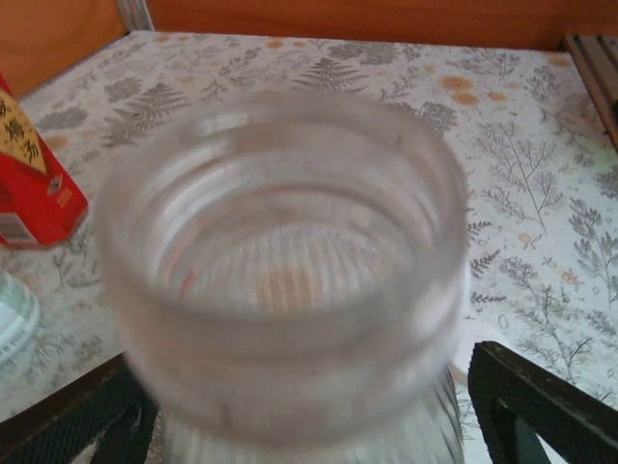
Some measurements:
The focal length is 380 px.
Based on this photo, what's the distance between the surface at [21, 404] and the surface at [226, 221]?
(a) 26.4 inches (b) 7.1 inches (c) 13.7 inches
Answer: b
Based on this photo, what's the distance between the surface at [408, 406] and the surface at [259, 189]?
(a) 13.2 inches (b) 8.6 inches
Answer: b
Based on this photo, what's the distance between the surface at [175, 35] and the surface at [56, 130]?
(a) 41.6 inches (b) 12.1 inches (c) 22.4 inches (d) 6.5 inches
Answer: b
Between the surface at [175, 35] and the surface at [223, 79], which is further from where the shot was taken?
(a) the surface at [223, 79] (b) the surface at [175, 35]
Answer: b
I want to know how far the surface at [56, 130] is from the camera.
(a) 7.9 inches (b) 17.2 inches (c) 37.5 inches
Answer: b
I'd like the distance from the camera to the surface at [226, 221].
(a) 12.7 inches (b) 5.8 inches (c) 1.2 inches (d) 2.6 inches
Answer: a
Does the gap between the lens and the surface at [21, 404] exceed 4 inches?
(a) No (b) Yes
Answer: b
